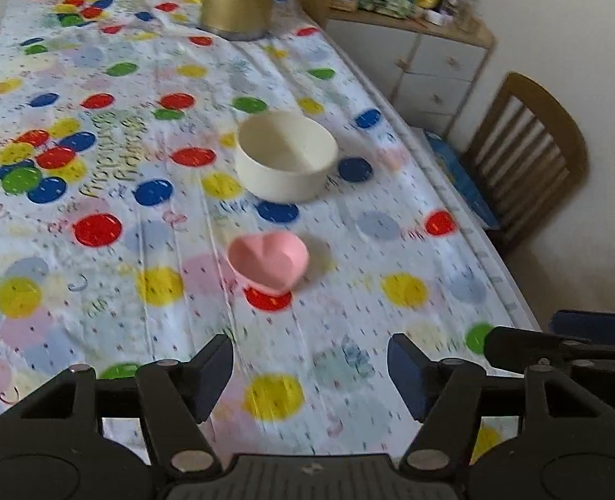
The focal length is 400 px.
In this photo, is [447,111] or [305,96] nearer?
[305,96]

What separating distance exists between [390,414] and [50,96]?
1.939ft

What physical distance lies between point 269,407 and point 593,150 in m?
1.01

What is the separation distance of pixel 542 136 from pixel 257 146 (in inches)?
34.91

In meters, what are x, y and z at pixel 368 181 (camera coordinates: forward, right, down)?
(0.497, 0.077, -0.086)

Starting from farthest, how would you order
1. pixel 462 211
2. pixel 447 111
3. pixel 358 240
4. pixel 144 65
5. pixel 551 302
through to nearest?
pixel 447 111
pixel 551 302
pixel 144 65
pixel 462 211
pixel 358 240

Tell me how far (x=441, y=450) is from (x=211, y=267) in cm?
32.3

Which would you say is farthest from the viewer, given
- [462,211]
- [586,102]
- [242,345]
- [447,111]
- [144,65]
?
[447,111]

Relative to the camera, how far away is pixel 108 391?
83mm

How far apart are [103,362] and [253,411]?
12.7cm

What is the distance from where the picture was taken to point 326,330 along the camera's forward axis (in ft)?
1.17

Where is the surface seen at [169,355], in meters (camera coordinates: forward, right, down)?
(0.304, -0.111, 0.086)

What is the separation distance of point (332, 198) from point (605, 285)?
866 millimetres

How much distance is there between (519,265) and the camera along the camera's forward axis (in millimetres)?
1117

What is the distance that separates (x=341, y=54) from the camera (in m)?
0.72

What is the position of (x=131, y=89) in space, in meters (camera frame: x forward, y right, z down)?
(0.510, -0.256, -0.232)

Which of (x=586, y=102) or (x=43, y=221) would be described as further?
(x=586, y=102)

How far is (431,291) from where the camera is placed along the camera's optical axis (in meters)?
0.41

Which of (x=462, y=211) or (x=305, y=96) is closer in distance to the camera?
(x=462, y=211)

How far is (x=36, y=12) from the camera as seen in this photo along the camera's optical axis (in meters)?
0.57

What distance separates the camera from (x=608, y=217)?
32.16 inches

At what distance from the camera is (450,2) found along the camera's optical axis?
1.03 metres

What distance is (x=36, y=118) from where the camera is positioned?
43.3 centimetres
